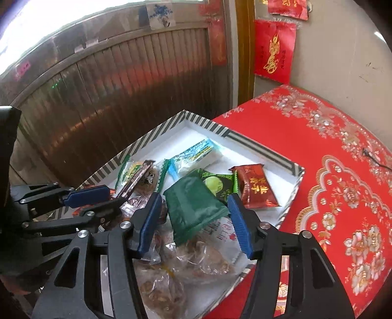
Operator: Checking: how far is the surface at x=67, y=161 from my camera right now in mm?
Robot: 300
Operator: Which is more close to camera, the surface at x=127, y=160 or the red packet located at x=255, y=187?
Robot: red packet located at x=255, y=187
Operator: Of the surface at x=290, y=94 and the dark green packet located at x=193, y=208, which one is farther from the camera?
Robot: surface at x=290, y=94
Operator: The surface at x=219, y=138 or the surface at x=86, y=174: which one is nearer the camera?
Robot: surface at x=219, y=138
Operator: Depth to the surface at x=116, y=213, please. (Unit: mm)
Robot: 122
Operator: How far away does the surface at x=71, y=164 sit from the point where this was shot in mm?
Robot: 315
